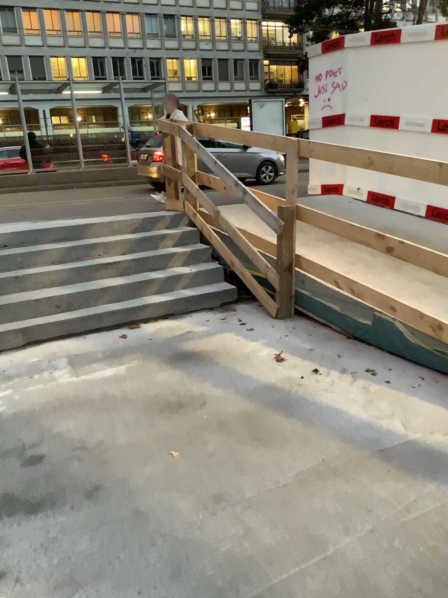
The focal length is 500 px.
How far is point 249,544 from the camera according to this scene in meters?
1.85

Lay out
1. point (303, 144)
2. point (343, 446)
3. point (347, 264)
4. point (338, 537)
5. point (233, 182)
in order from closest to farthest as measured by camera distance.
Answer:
point (338, 537) → point (343, 446) → point (303, 144) → point (347, 264) → point (233, 182)

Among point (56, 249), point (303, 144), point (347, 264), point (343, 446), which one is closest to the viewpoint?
point (343, 446)

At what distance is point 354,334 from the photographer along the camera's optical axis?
12.6 ft

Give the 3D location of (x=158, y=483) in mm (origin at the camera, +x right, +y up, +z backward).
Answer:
(-293, -870, -2258)

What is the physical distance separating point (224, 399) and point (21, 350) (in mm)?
1992

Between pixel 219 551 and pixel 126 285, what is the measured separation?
3.31 m

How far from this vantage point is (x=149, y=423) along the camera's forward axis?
2.81 metres

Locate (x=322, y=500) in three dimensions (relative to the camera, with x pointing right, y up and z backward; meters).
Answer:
(0.41, -0.86, -2.06)

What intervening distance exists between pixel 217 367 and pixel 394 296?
1.34 meters

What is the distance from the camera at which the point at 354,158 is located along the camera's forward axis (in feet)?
11.0

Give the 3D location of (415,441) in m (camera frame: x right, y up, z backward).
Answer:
(0.95, -0.73, -2.44)

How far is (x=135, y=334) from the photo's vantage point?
433cm

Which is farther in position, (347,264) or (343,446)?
(347,264)

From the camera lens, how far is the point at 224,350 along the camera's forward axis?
3.88 metres

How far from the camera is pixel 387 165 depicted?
10.2ft

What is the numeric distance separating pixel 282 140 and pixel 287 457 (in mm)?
2693

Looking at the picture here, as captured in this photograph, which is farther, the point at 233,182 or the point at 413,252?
the point at 233,182

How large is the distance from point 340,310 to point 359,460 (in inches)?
68.4

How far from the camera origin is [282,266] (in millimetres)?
4289

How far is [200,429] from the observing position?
2.70 metres

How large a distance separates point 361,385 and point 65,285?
9.60ft

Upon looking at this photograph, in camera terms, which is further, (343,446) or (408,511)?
(343,446)
